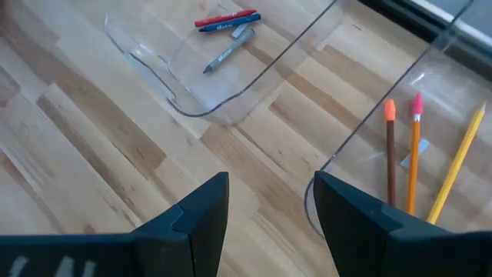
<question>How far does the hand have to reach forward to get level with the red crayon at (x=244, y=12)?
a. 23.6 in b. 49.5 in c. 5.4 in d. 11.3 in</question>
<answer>d</answer>
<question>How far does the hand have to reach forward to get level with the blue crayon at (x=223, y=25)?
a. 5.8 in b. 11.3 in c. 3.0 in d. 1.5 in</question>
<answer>b</answer>
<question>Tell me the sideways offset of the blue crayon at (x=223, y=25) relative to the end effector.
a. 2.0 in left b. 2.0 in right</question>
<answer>a</answer>
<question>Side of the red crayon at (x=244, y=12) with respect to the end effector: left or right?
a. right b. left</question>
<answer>b</answer>
